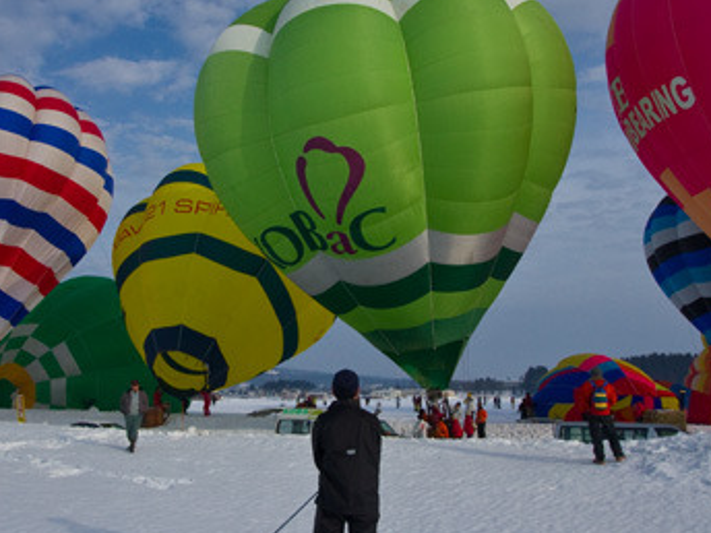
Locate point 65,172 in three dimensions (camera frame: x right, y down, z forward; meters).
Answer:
(-9.25, -3.01, 24.91)

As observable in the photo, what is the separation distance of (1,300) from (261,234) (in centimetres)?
1088

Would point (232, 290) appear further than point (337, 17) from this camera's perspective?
Yes

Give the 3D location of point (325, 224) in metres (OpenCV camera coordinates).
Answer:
(-0.61, -0.87, 15.84)

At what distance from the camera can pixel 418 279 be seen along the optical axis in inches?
633

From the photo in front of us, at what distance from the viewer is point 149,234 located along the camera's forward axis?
913 inches

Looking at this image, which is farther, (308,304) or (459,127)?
(308,304)

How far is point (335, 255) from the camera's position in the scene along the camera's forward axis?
53.3 feet

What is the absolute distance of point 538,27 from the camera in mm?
16751

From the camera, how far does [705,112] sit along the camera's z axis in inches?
578

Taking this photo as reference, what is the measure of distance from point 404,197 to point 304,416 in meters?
7.97

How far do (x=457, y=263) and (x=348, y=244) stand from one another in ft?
7.29

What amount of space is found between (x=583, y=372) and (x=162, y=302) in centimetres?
1767

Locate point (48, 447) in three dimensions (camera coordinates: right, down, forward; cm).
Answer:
(-556, 324, 1453)

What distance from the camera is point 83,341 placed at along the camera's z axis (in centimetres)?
2726

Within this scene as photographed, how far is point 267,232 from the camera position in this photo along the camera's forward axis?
55.8 ft

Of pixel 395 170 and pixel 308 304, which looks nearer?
pixel 395 170

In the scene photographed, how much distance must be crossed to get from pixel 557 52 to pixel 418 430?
998 centimetres

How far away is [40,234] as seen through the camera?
24.6 meters

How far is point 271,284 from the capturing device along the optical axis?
2283 cm

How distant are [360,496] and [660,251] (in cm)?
2492
